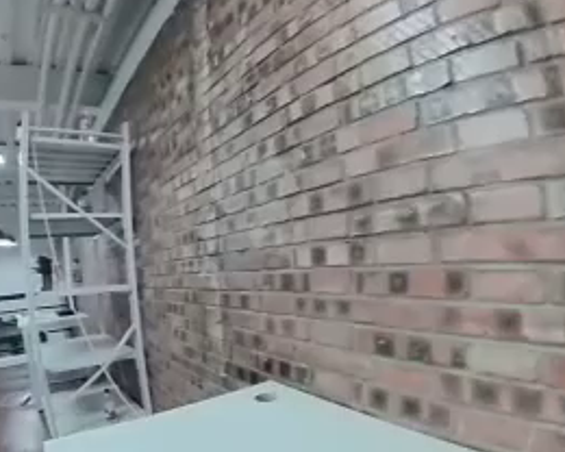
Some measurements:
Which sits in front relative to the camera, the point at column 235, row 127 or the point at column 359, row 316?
That would be the point at column 359, row 316.
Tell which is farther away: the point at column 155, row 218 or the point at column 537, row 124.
The point at column 155, row 218 sits farther back.
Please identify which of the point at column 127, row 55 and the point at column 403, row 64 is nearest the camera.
The point at column 403, row 64, it seems.
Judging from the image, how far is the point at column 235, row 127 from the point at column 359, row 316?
Just about 70.4 cm.
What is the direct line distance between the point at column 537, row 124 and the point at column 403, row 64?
Roughly 27.8 cm in a straight line.
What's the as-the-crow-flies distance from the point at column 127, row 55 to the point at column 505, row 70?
roughly 238.7 cm
